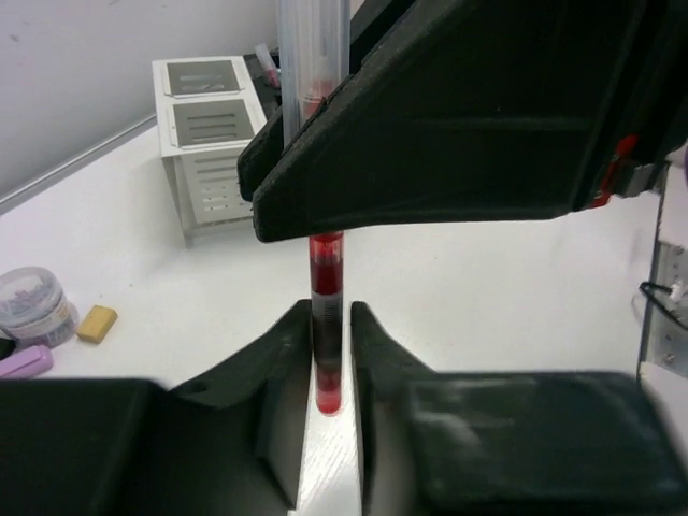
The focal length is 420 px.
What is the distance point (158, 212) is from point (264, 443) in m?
0.507

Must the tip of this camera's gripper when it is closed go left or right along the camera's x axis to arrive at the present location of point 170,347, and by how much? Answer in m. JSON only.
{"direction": "left", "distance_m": 0.164}

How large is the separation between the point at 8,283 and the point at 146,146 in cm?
28.5

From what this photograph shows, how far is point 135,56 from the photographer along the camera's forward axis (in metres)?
0.622

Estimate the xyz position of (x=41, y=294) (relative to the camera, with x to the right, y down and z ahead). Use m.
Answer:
(-0.275, 0.028, 0.374)

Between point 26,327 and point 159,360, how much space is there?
114 mm

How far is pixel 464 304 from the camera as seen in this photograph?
46.4 cm

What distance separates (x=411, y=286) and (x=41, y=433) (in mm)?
453

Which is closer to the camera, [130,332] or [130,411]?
[130,411]

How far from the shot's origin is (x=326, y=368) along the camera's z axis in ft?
0.450

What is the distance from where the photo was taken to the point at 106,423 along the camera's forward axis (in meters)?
0.032

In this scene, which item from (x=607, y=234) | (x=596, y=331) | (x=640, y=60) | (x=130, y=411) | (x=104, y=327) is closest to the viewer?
(x=130, y=411)

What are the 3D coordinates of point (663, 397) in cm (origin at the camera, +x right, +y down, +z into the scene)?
(31.2, 13.2, 40.9)

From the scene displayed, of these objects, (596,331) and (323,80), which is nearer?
(323,80)

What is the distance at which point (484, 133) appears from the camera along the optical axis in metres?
0.090

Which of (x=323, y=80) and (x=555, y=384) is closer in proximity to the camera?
(x=555, y=384)

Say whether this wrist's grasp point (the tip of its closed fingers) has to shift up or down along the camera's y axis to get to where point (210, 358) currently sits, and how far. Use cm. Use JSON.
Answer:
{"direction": "down", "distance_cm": 7.4}

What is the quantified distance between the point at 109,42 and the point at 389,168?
2.174 feet

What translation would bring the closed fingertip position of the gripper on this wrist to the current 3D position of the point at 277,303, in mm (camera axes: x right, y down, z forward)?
(-67, 26, 295)

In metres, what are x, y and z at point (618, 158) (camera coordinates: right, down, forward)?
(0.065, -0.025, 0.099)

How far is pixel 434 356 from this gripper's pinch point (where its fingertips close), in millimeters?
297

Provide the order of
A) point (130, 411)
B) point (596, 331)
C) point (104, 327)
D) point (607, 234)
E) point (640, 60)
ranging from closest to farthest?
point (130, 411)
point (640, 60)
point (104, 327)
point (596, 331)
point (607, 234)

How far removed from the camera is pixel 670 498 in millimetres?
30

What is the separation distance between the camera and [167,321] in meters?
0.419

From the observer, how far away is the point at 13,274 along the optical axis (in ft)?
1.241

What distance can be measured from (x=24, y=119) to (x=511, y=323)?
645 millimetres

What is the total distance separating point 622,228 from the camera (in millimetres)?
569
